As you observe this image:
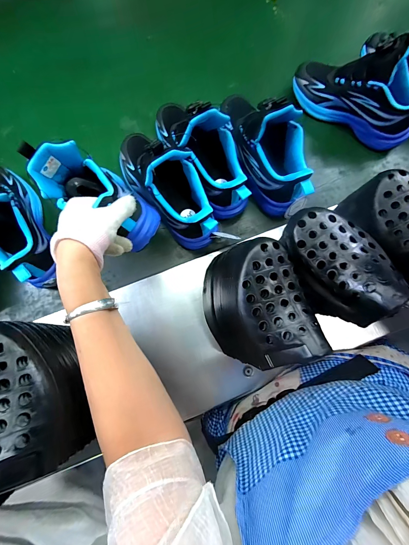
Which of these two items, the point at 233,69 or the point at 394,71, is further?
the point at 233,69

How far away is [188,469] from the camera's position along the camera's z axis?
0.233m

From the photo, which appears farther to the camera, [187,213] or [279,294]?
[187,213]

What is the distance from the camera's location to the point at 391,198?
35.0 centimetres

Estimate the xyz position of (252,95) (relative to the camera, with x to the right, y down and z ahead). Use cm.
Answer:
(10.7, -39.9, 57.6)

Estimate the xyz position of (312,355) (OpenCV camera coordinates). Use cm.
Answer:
(10.8, 8.3, 25.5)

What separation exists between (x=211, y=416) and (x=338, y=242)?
366mm

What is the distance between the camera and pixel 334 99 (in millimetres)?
478

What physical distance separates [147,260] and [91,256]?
220 millimetres

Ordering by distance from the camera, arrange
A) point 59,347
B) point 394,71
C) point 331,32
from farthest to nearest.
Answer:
point 331,32
point 394,71
point 59,347

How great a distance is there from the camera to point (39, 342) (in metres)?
0.265

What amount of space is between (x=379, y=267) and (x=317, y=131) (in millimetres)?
379

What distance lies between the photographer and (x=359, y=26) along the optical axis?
53.13 inches

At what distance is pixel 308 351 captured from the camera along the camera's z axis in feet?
0.843

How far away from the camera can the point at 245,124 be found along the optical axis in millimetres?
446

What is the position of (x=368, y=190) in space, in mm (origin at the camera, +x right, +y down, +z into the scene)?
(238, -119, 371)

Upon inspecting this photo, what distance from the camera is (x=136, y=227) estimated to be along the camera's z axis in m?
0.362

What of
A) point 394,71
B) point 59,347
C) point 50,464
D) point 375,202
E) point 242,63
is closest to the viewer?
point 50,464

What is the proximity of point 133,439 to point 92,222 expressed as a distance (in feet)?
0.730

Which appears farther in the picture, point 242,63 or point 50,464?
point 242,63

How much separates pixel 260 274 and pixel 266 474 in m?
0.187

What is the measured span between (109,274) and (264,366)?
12.81 inches

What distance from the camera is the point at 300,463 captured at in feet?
0.733
